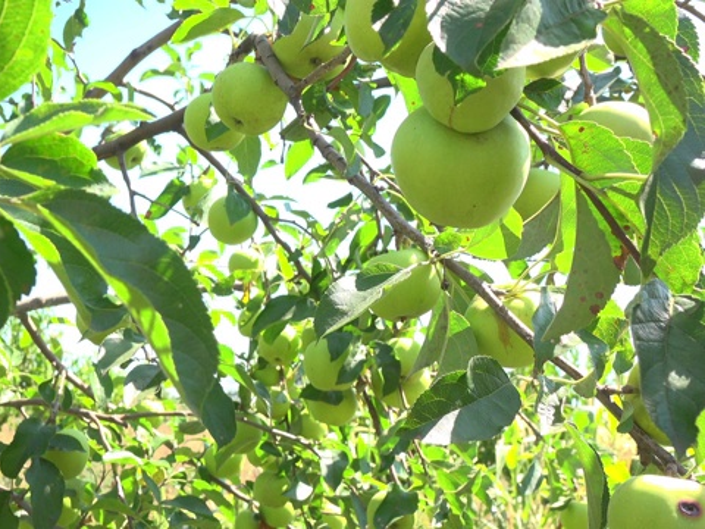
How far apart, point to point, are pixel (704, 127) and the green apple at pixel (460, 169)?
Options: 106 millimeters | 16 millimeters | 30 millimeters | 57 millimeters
106 millimeters
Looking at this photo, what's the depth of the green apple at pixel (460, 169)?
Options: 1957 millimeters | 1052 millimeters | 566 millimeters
566 millimeters
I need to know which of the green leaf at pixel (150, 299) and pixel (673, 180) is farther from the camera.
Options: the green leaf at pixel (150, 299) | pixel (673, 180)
pixel (673, 180)
